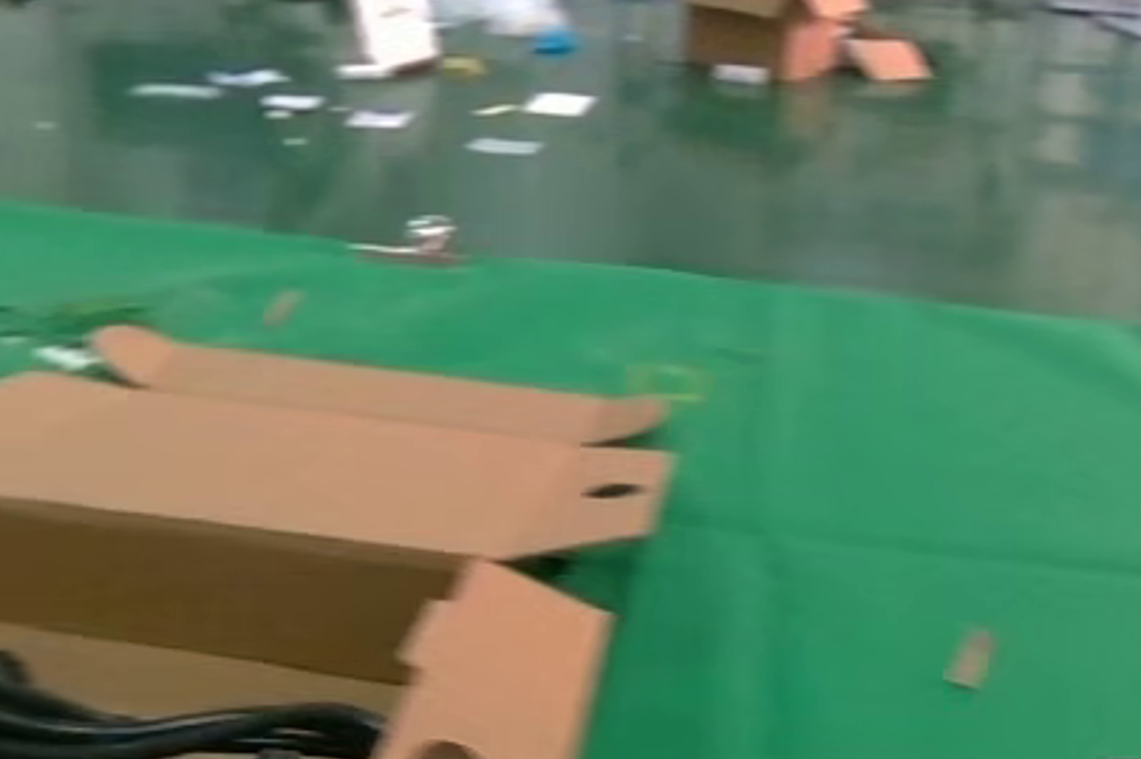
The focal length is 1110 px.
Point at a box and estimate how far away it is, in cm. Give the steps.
Location: (754, 18)
Opposite edges: (687, 15), (842, 29)
Size in pixels = sqrt((842 - 687)^2 + (29 - 15)^2) = 156 px
Real size: about 58.7 cm
Depth = focal length * real size / size in pixels = 1110 * 58.7 / 156 = 417.7 cm
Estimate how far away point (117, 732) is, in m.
0.327
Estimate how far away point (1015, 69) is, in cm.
432.3
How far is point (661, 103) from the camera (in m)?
3.786
